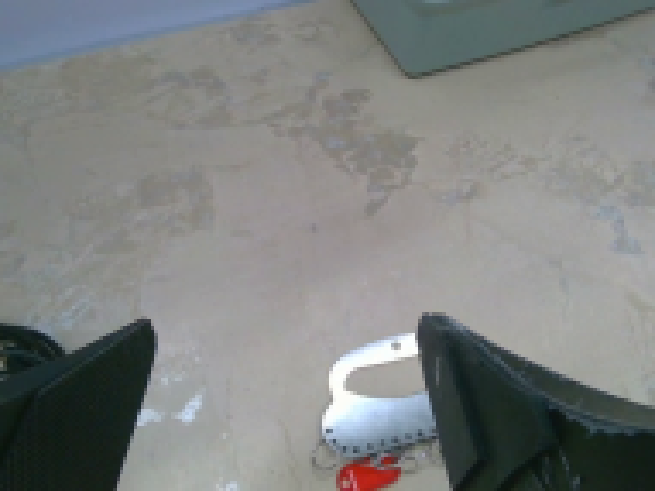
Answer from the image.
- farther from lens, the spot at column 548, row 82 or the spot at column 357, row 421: The spot at column 548, row 82
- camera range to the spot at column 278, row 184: 0.446 m
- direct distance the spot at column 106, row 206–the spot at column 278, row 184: 0.171 m
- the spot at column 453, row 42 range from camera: 0.491 m
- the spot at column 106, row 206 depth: 0.428 m
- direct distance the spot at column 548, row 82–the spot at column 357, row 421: 0.453 m
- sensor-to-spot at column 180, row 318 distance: 0.376 m
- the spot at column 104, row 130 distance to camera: 0.474 m
